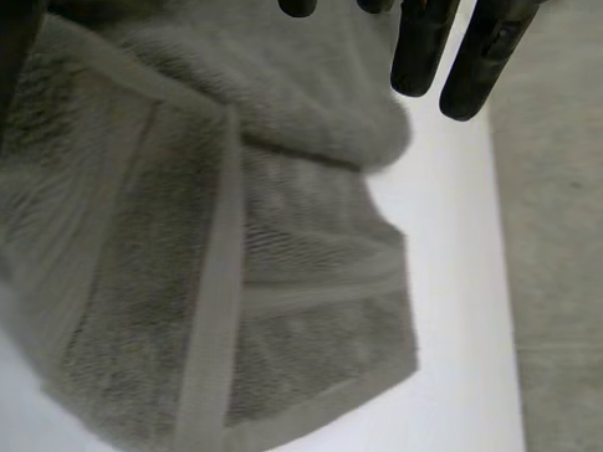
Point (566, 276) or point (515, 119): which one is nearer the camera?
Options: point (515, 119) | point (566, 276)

point (566, 276)

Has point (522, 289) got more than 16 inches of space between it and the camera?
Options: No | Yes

Yes

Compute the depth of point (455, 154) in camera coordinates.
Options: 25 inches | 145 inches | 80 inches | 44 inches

25 inches

